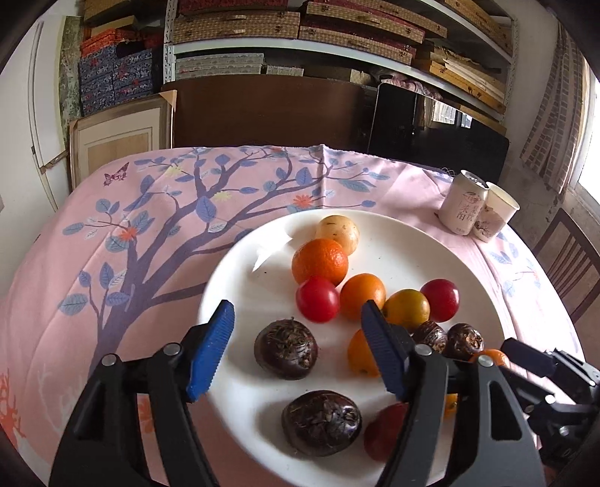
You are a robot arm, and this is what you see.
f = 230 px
(1) Tell me the distance from the viewpoint to point (164, 332). Give it in meters. Just the number.
Solution: 0.151
(2) How far off is point (203, 102) from point (282, 196)? Give it in meters. Just the number.
Solution: 0.817
(3) Estimate the camera's range to point (155, 334). Give it in meters. Just the number.
Solution: 0.147
(4) depth from camera for point (203, 102)
Give it in meters. Just the number.
Solution: 0.784
(5) What's the distance to point (282, 196) from the camera position? Give it in meters. Just the number.
Solution: 0.306
